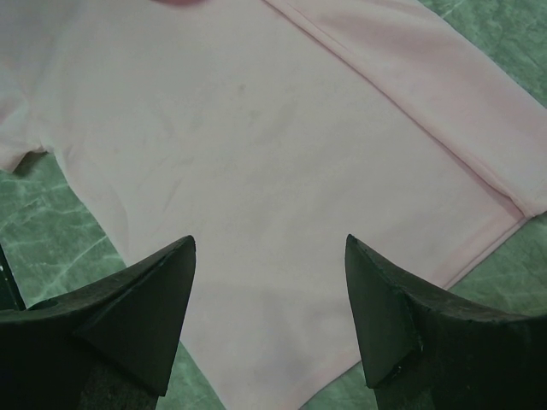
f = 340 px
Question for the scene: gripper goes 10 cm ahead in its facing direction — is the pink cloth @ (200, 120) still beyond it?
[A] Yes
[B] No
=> A
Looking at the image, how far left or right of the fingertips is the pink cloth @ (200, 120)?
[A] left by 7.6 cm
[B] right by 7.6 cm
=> A
